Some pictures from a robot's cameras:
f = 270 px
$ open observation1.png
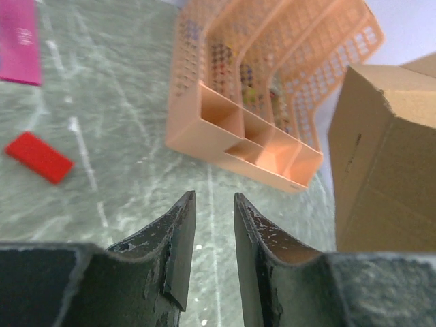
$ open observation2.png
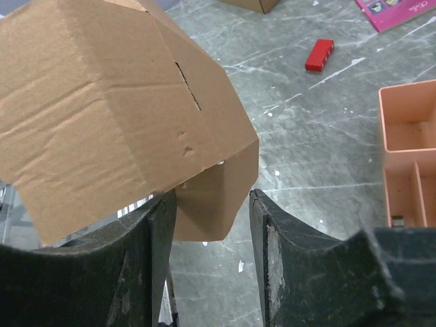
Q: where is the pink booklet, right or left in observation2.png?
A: right
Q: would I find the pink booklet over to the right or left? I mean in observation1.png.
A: left
